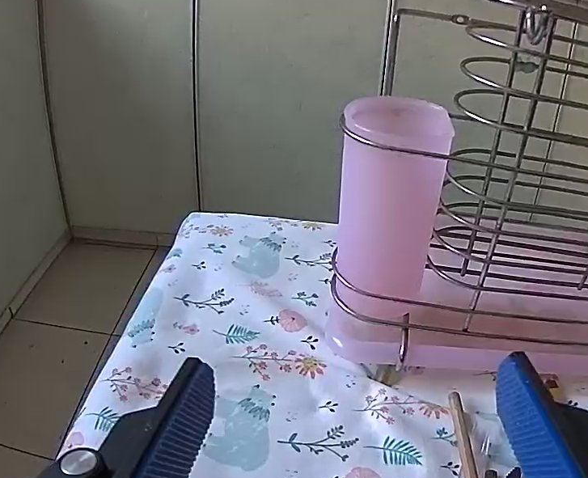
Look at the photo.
(1) What is the depth value of the spot at pixel <390, 353>?
(A) 135.1 centimeters
(B) 286.8 centimeters
(C) 63.6 centimeters
(D) 30.0 centimeters
Solution: D
(2) What's the depth to the spot at pixel <251, 428>?
(A) 28.1 centimeters
(B) 12.3 centimeters
(C) 18.6 centimeters
(D) 8.1 centimeters
Solution: A
(3) How much distance separates the camera from the spot at pixel <61, 48>?
(A) 65.5 centimeters
(B) 97.9 centimeters
Solution: B
(4) Could you check if the spot at pixel <4, 150> is closer to the camera than 43 centimeters?
(A) No
(B) Yes
Solution: A
